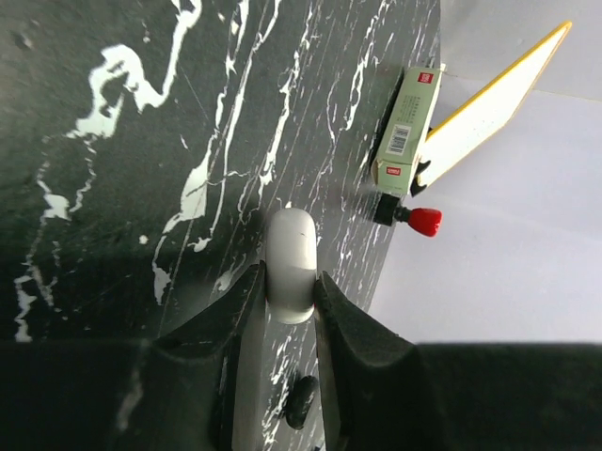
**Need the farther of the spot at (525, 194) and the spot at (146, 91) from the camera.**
the spot at (525, 194)

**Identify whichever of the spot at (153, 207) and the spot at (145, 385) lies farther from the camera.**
the spot at (153, 207)

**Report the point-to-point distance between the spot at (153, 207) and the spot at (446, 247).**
74.1 centimetres

